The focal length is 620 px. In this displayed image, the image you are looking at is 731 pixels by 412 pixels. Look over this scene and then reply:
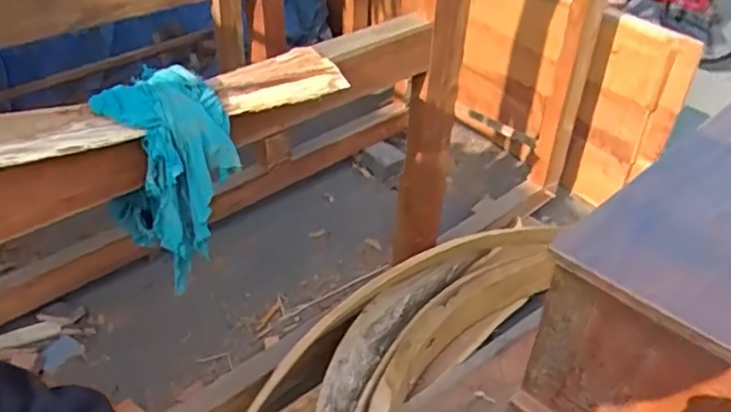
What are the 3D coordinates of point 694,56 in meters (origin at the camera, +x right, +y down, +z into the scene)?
(1.064, -0.482, 2.003)

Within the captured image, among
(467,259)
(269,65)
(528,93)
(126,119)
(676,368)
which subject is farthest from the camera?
(528,93)

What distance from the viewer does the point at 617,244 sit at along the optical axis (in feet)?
1.40

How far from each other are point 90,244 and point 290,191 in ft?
2.49

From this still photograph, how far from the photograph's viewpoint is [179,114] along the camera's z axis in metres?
0.95

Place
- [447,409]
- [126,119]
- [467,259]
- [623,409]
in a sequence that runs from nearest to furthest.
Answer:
1. [623,409]
2. [126,119]
3. [447,409]
4. [467,259]

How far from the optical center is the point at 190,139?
92.3 centimetres

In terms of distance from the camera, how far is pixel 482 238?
176.6cm

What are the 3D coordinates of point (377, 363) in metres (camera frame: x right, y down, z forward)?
(0.029, 0.399, 1.569)

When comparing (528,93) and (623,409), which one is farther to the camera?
(528,93)

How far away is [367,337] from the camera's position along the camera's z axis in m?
1.58

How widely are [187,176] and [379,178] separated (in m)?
1.49

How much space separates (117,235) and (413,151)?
123.1 centimetres

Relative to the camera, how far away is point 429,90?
141.5 cm

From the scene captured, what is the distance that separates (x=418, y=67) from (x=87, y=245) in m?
1.37

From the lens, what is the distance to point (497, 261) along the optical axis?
1.88 meters

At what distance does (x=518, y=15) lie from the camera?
2353 mm

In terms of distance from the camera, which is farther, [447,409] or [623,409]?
[447,409]

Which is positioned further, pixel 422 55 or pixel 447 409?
pixel 447 409

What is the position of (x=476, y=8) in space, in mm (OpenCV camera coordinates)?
(419, -745, 2346)

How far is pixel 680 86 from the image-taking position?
6.776 feet

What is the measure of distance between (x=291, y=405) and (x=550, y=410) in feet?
3.93

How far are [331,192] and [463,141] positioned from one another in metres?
0.68
